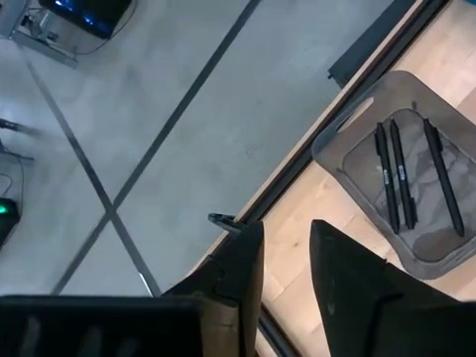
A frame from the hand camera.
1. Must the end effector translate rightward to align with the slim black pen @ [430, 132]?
Yes.
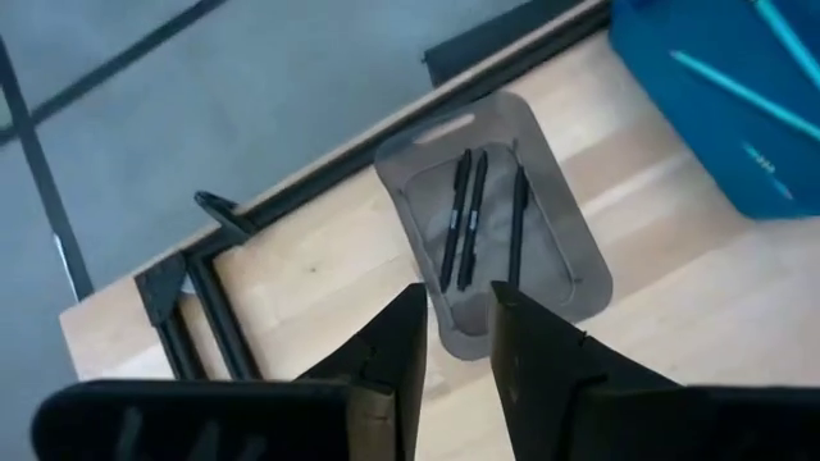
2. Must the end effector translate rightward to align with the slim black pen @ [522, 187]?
Yes.
